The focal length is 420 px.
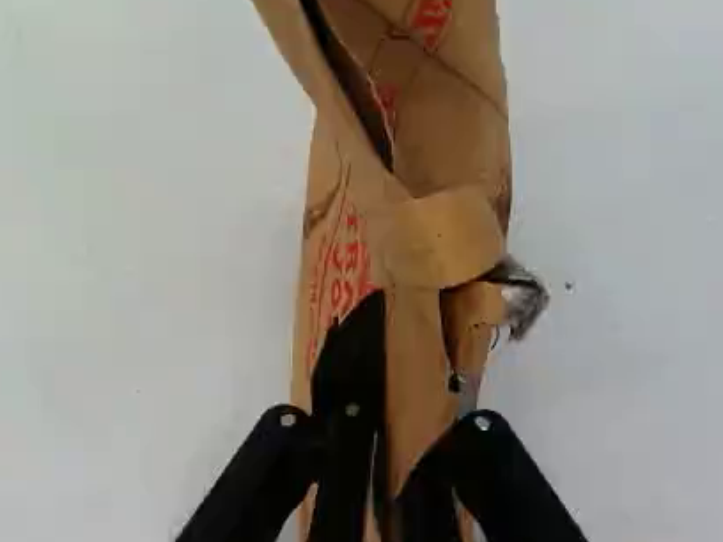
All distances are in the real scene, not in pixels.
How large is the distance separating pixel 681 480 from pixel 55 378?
2.689 feet

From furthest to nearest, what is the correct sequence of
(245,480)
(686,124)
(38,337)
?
(38,337), (686,124), (245,480)

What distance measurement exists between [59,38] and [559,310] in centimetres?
70.9

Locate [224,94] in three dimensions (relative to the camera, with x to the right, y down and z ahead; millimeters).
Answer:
(-168, -217, 514)

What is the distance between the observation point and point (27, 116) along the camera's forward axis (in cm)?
52.5

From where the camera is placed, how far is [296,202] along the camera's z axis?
0.53m

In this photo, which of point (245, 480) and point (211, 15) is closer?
point (245, 480)

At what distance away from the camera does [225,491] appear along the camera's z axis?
0.356ft

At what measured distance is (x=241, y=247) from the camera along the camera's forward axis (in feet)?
1.75

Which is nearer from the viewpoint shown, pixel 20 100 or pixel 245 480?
pixel 245 480

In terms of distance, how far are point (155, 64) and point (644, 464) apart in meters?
0.80

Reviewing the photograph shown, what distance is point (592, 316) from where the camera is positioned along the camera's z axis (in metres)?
0.53

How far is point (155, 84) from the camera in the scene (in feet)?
1.69

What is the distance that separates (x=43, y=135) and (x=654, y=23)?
77.3 cm

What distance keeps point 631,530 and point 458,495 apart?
0.61m

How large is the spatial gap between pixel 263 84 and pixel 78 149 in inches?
9.55

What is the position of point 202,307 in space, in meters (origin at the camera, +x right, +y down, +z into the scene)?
(-0.198, 0.045, 0.544)

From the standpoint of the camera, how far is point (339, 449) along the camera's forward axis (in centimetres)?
12.1

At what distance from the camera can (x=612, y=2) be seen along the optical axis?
48.4 centimetres

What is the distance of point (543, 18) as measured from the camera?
0.49 metres

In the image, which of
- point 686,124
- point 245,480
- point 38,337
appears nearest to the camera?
point 245,480

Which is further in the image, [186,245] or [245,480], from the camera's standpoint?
[186,245]

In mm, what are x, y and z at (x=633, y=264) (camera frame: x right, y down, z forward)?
(346, -8, 519)
